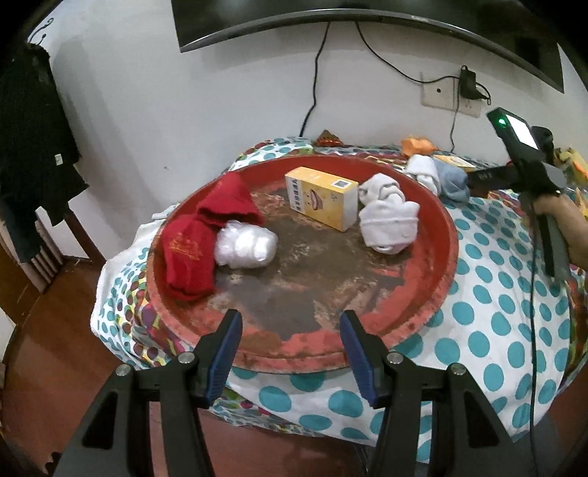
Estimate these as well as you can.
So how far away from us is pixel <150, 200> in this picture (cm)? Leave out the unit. 71.7
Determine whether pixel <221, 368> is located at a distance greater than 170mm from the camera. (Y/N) N
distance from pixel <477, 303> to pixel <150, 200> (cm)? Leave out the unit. 93.0
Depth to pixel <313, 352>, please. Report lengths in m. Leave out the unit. 0.150
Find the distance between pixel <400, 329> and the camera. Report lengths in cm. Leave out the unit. 11.5
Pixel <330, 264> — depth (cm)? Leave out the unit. 21.1
